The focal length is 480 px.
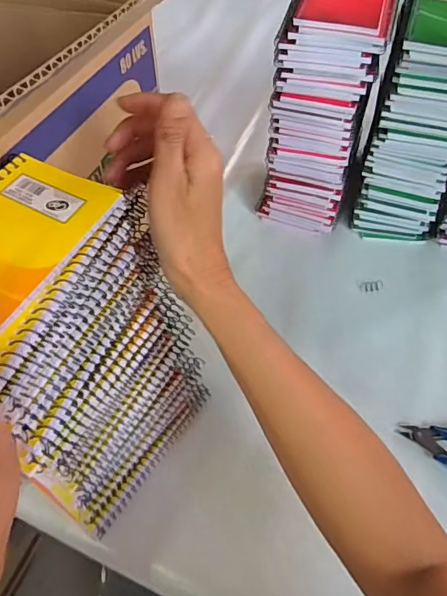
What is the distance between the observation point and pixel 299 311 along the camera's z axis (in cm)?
58.4

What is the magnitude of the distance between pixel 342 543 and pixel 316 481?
42mm

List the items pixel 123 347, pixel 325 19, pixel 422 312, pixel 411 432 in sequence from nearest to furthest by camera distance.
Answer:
pixel 123 347 → pixel 325 19 → pixel 411 432 → pixel 422 312

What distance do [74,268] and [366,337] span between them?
39.2 centimetres

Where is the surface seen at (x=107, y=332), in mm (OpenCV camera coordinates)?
(-77, 20, 334)

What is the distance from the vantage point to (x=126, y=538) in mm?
454

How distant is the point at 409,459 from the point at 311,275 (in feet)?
0.749

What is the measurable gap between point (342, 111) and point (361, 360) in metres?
0.275

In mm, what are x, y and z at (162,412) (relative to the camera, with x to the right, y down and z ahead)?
(-55, 99, 462)

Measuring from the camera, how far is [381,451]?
0.322m

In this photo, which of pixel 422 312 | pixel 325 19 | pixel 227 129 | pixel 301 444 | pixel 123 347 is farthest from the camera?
pixel 227 129

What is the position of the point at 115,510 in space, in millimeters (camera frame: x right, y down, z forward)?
(-92, 177, 454)

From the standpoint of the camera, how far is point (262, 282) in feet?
2.001

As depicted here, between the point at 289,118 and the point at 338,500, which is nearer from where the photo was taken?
the point at 338,500

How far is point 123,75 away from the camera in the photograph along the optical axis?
15.95 inches

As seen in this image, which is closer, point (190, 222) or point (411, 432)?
point (190, 222)

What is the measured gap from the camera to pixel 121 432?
0.419 meters

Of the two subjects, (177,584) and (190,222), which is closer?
(190,222)

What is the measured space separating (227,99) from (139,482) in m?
0.617

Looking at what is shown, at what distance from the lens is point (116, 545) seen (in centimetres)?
45.1

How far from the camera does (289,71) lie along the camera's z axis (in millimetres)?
470

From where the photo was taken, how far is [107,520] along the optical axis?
1.469 ft

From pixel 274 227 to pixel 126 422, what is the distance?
0.335 meters
